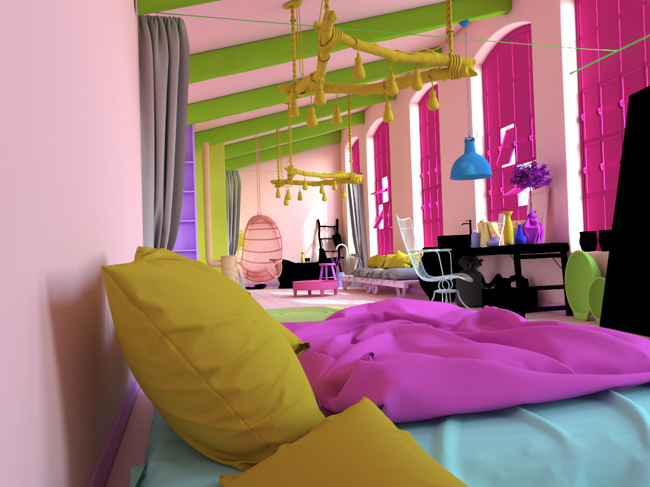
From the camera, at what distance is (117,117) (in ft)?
9.16

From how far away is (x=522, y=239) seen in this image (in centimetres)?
620

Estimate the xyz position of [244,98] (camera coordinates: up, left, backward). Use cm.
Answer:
(227, 120, -842)

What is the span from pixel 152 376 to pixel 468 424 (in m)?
0.97

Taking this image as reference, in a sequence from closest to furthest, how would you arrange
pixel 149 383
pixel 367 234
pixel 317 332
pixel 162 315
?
pixel 162 315 → pixel 149 383 → pixel 317 332 → pixel 367 234

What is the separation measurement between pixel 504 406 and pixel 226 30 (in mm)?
5193

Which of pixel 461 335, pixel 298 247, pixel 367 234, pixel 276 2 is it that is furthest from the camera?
pixel 298 247

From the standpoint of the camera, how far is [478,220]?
8304mm

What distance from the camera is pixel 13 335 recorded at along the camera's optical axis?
100 centimetres

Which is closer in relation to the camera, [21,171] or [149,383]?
[21,171]

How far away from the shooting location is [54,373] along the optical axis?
131 cm

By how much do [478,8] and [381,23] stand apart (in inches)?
52.4

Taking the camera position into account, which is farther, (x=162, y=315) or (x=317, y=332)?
(x=317, y=332)

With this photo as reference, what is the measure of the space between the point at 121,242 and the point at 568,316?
511cm

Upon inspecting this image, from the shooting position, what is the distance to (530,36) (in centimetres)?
723

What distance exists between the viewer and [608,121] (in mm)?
5965

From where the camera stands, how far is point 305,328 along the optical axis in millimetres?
2625

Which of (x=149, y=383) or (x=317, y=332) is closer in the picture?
(x=149, y=383)

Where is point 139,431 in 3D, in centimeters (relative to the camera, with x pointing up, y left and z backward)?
(-82, 84, -254)

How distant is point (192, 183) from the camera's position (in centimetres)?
921

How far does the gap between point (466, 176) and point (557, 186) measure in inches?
48.9

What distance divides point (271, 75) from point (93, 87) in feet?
20.4

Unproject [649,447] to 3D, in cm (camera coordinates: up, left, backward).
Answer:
(-56, -92, -160)
